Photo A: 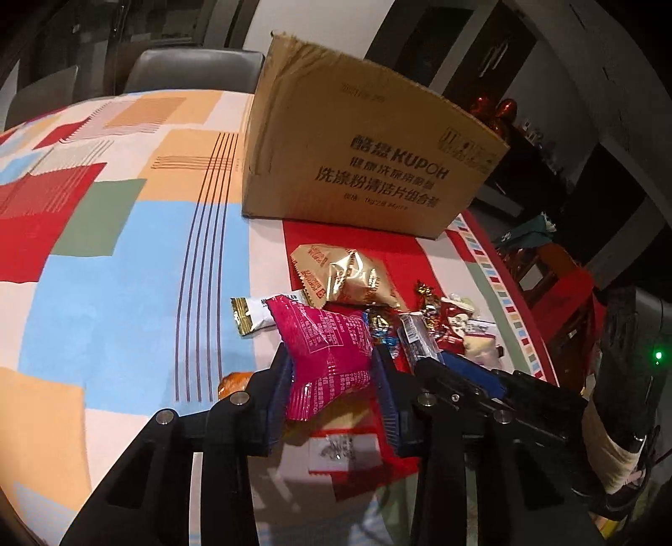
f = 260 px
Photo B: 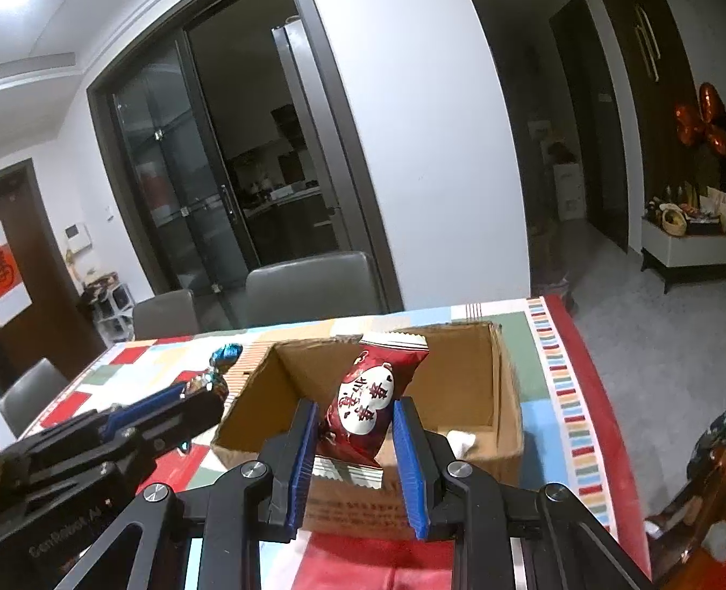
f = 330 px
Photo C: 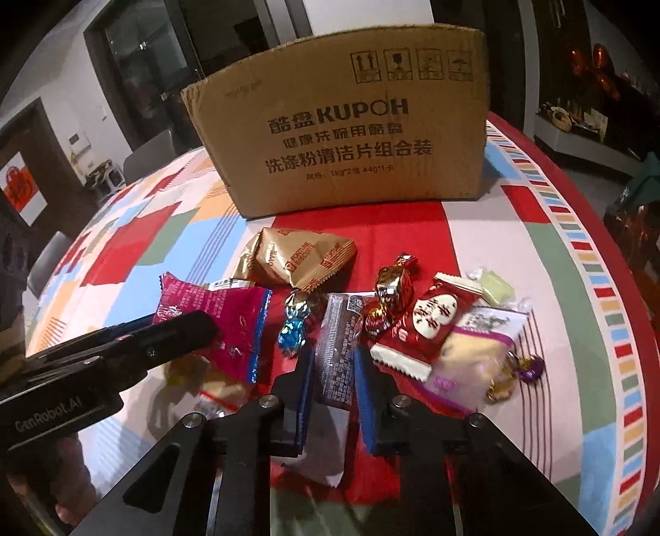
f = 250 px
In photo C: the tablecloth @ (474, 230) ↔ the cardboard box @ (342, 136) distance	4.9in
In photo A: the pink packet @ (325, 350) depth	4.6in
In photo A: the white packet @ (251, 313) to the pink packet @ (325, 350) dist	2.5in
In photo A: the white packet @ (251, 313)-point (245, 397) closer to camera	Point (245, 397)
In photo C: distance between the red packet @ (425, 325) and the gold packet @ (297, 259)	3.2in
